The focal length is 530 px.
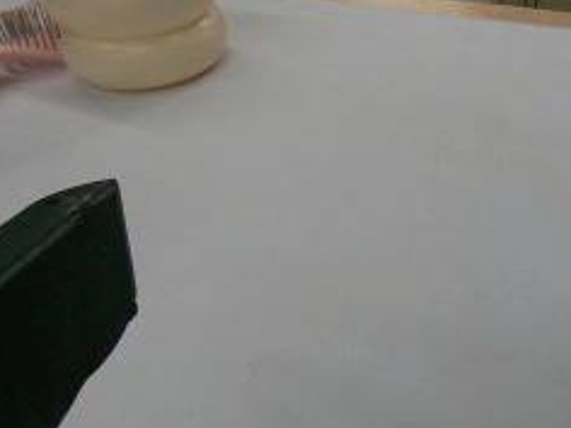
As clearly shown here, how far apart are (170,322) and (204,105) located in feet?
0.525

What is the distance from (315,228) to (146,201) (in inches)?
3.14

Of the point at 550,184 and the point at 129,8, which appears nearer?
the point at 550,184

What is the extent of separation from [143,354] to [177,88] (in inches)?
7.88

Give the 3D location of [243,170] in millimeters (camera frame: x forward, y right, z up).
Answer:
(253, -19, 21)

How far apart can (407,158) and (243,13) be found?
9.85 inches

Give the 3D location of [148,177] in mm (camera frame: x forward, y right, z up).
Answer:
(257, -63, 17)

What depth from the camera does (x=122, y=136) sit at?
0.951ft

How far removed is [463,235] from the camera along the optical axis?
0.650 ft

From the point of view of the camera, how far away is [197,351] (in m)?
0.174

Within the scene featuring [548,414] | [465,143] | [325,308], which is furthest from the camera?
[465,143]

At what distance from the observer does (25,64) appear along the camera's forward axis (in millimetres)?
372

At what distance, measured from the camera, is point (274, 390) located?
0.158m

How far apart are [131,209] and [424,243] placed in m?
0.127

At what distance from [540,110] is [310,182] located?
0.441 ft

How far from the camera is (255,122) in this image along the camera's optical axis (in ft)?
0.947

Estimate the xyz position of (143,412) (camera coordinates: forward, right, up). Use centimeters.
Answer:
(15.9, -4.1, -5.8)

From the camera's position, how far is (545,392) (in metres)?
0.144

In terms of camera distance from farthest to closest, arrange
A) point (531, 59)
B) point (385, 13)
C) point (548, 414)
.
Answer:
point (385, 13), point (531, 59), point (548, 414)

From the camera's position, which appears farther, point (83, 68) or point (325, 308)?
point (83, 68)

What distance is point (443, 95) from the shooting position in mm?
292

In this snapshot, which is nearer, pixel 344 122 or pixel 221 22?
pixel 344 122

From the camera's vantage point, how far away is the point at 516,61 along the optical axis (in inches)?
12.47
